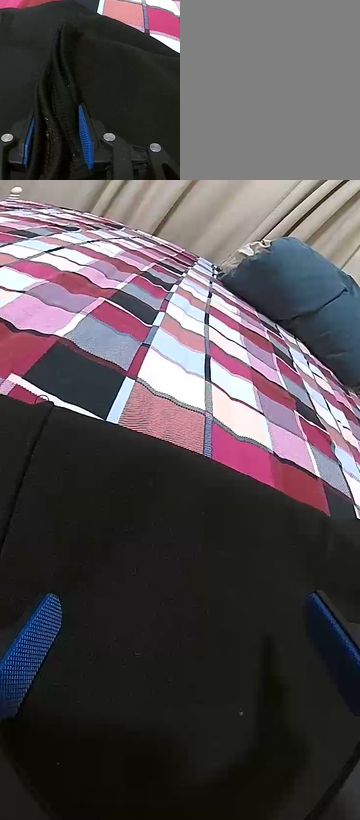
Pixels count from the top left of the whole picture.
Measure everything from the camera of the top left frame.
> How far does the surface at [69, 167] sit from the pants near [57, 108]?
approx. 1.8 inches
> Looking at this photo, what's the depth of the pants near [57, 108]?
approx. 4.7 inches
> Would you say the surface at [34, 78] sits under 3.4 inches away from the camera? Yes or no?
no
> How far off is the surface at [66, 131] from whoever took this picture?
approx. 4.4 inches
> is the surface at [105, 13] more distant from the lens than the surface at [69, 167]
Yes or no?
yes
> When you look at this picture and think about how far things are from the camera, which would you say is nearer, the surface at [97, 85] or the surface at [178, 50]?
the surface at [97, 85]
> Camera distance of the surface at [157, 68]?
approx. 5.7 inches
